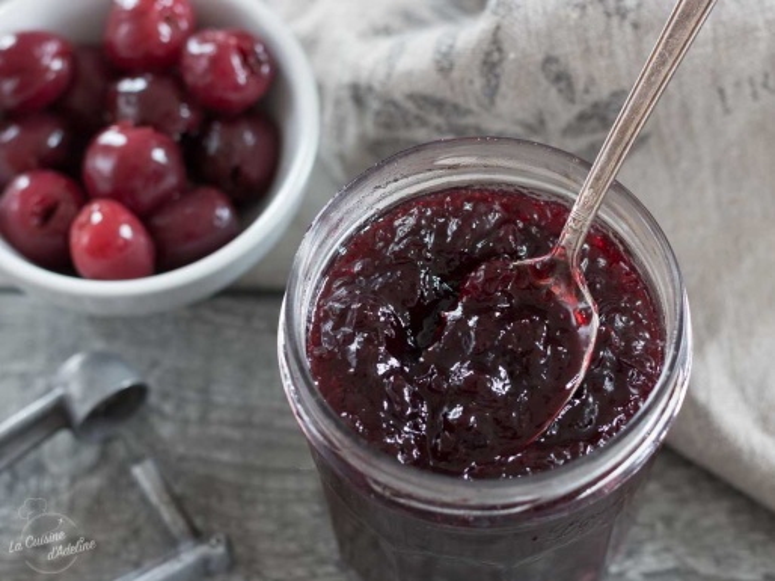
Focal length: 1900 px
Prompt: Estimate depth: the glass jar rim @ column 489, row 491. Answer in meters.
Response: 0.346 m

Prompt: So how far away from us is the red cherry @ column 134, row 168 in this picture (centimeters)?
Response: 43.7 cm

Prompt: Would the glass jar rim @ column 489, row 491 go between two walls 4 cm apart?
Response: no

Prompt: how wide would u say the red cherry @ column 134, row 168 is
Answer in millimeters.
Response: 19 mm

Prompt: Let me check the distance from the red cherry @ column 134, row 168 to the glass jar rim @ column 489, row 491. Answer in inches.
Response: 5.3 in

